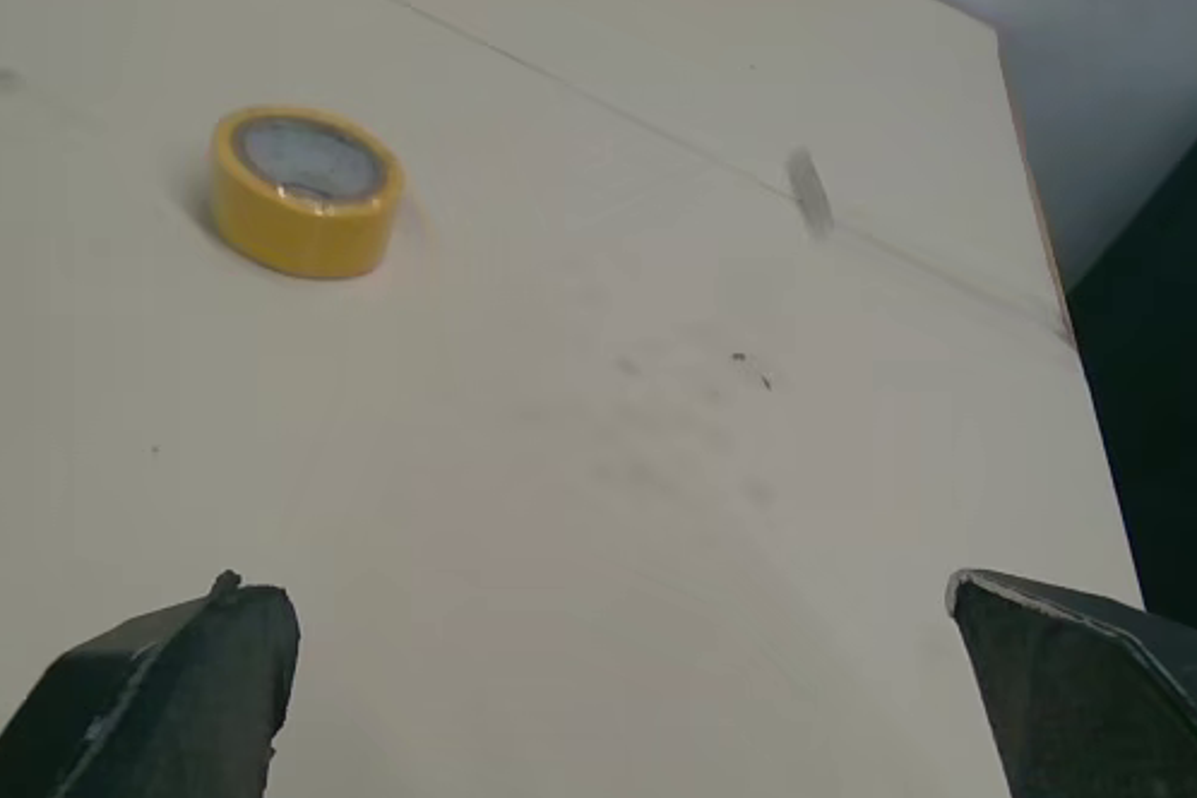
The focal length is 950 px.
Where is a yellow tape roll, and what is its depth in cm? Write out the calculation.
Position in the image: (306, 183)
Edge pixels: (212, 181), (396, 204)
Size in the image = sqrt((396 - 212)^2 + (204 - 181)^2) = 185 px
Actual size ≈ 4.3 cm
Depth = focal length * actual size / size in the image = 950 * 4.3 / 185 = 22.1 cm
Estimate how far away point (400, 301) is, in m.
0.24
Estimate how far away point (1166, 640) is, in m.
0.07
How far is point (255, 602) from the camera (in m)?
0.09
